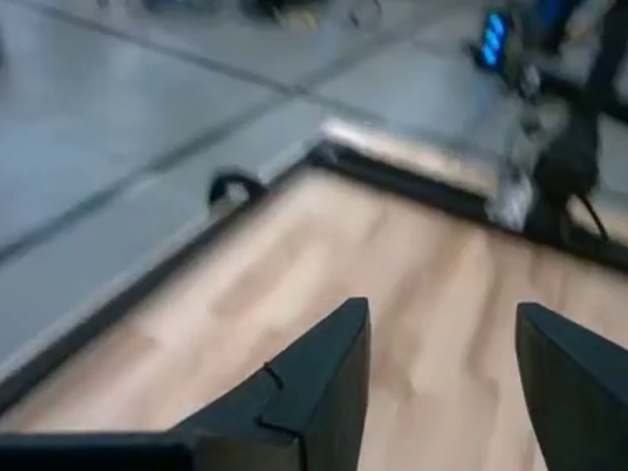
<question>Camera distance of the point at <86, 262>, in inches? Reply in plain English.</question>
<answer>The camera is separated from the point at <86, 262> by 76.5 in.</answer>
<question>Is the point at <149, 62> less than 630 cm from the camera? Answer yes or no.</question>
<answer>Yes.</answer>
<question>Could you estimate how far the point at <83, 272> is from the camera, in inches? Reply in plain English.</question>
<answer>Along the camera's viewing axis, the point at <83, 272> is 74.6 in out.</answer>
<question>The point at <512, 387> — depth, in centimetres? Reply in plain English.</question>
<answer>The point at <512, 387> appears at a camera distance of 53.8 cm.</answer>
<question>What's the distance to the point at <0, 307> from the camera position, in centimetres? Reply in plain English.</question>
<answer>The point at <0, 307> has a depth from the camera of 173.5 cm.</answer>
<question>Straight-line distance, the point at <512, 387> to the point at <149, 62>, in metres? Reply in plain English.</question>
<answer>A straight line from the point at <512, 387> to the point at <149, 62> would be 3.472 m long.</answer>
